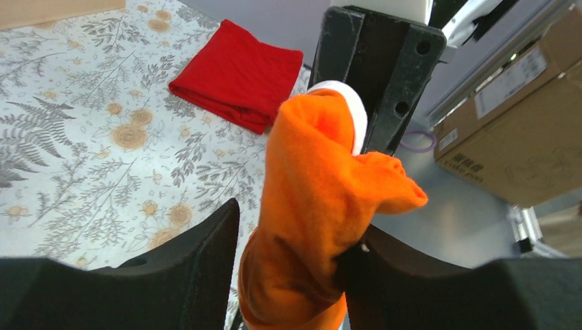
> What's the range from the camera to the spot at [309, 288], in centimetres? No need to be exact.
11 centimetres
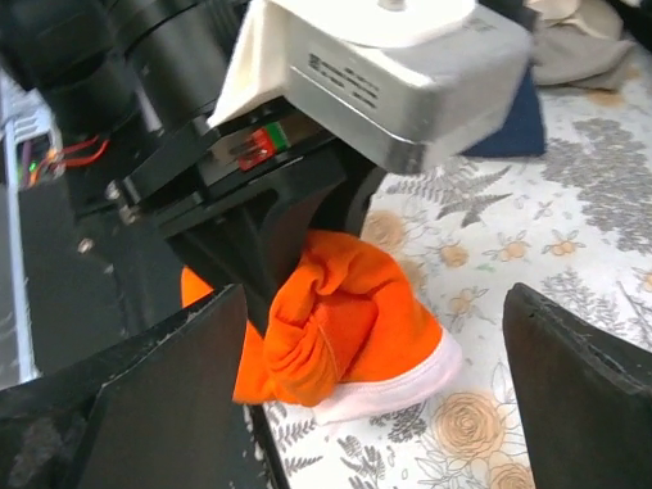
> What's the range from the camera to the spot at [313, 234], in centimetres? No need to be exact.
20 centimetres
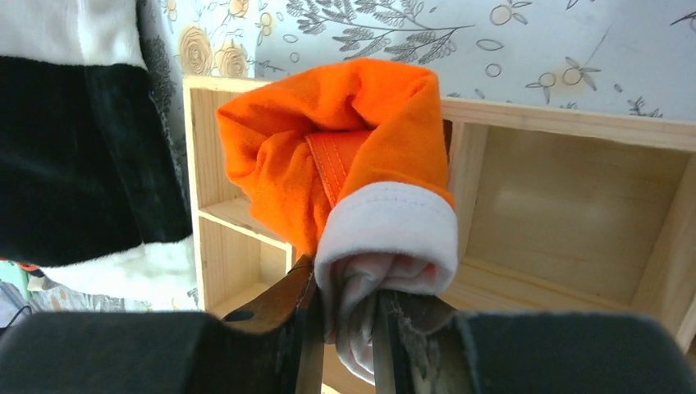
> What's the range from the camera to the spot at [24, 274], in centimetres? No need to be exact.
61 centimetres
